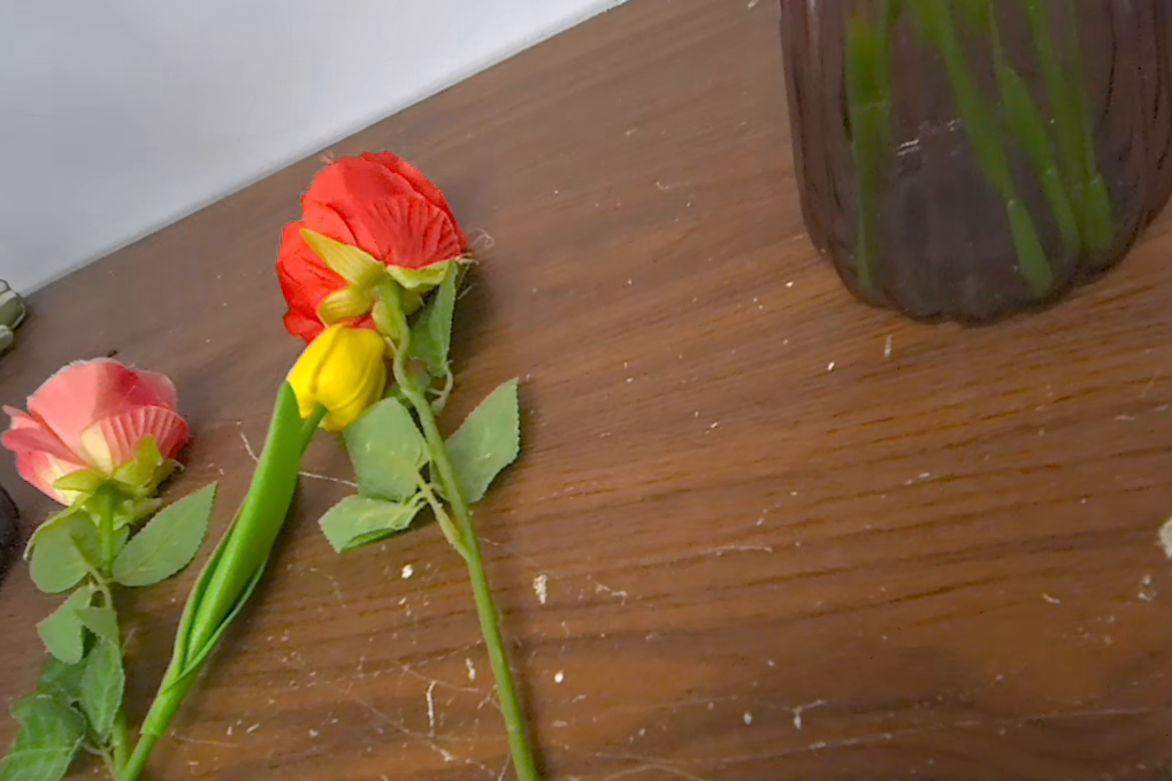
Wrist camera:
| object width the yellow tulip | 4.5 cm. |
| depth of the yellow tulip | 31.9 cm. |
